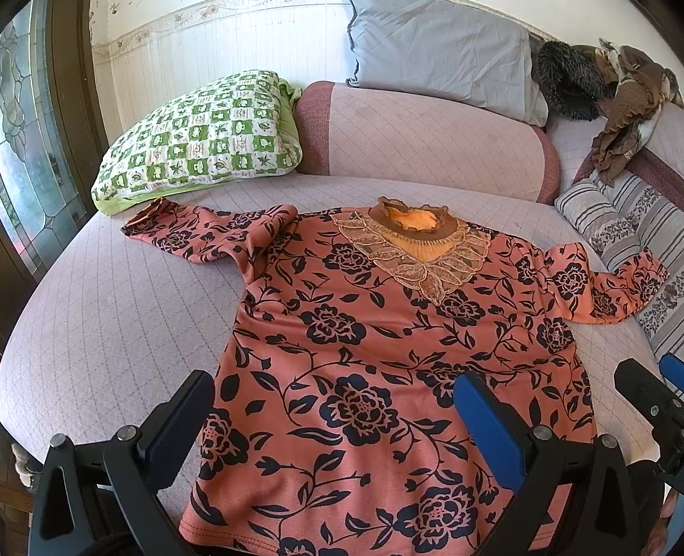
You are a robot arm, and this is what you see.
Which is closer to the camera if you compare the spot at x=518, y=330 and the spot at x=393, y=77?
Should be the spot at x=518, y=330.

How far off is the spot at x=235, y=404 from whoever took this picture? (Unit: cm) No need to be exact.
I'd estimate 23 cm.

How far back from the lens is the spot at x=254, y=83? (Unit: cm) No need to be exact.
52 cm.

